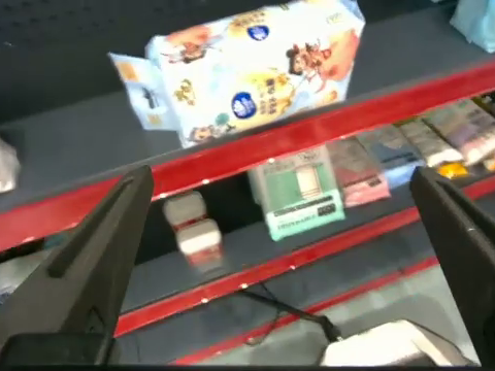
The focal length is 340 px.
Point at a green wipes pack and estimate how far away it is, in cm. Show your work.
Location: (294, 184)
Endpoints: (261, 205), (334, 181)
Apparent size = sqrt((334 - 261)**2 + (205 - 181)**2) = 77 px
Actual size ~ 17.0 cm
Depth = focal length * actual size / apparent size = 340 * 17.0 / 77 = 75.1 cm
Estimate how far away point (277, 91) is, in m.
0.35
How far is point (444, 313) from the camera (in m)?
1.04
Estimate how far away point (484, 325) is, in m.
0.09
